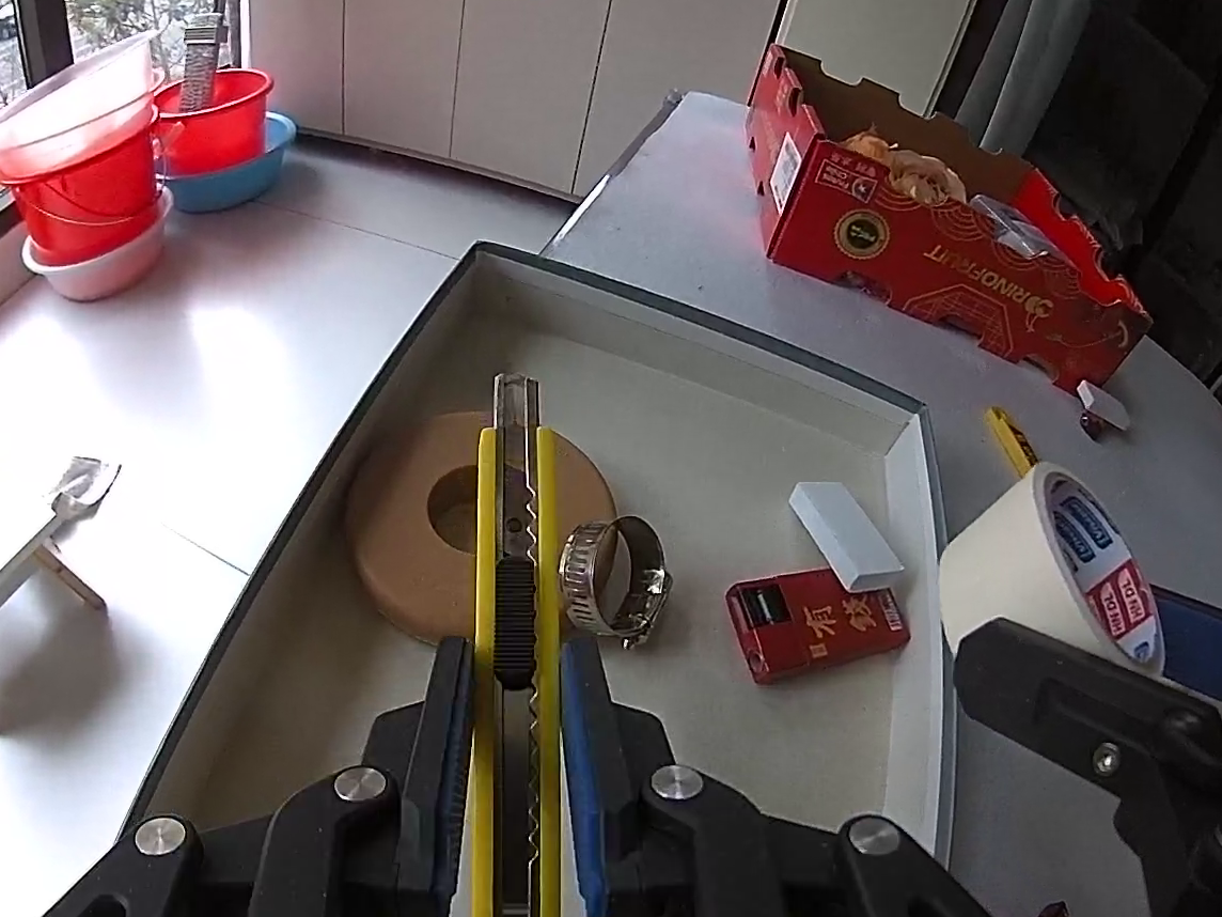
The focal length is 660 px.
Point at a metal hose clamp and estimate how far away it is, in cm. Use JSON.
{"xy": [580, 562], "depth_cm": 17.7}
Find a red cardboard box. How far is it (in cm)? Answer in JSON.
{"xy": [835, 219], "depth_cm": 32.3}
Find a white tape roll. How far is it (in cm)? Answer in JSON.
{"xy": [1043, 562], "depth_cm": 8.5}
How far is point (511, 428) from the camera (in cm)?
14.6
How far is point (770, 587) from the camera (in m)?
0.203
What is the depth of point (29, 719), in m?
0.617
